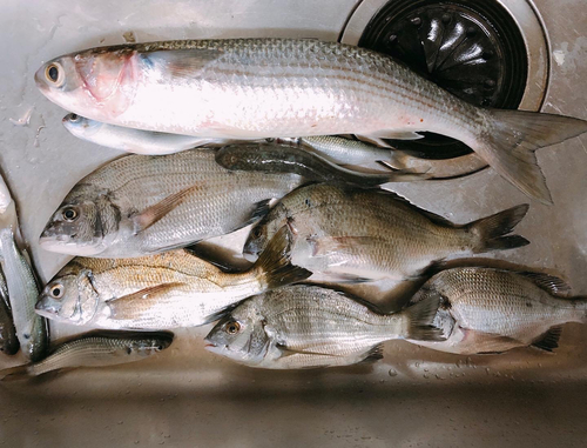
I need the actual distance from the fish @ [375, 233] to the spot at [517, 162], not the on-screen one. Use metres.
Just about 0.110 m.
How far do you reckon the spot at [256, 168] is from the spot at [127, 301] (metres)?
Straight line: 0.138 m.
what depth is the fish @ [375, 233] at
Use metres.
Close to 0.414 m.
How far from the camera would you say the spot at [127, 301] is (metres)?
The camera is 0.415 m from the spot at [127, 301].
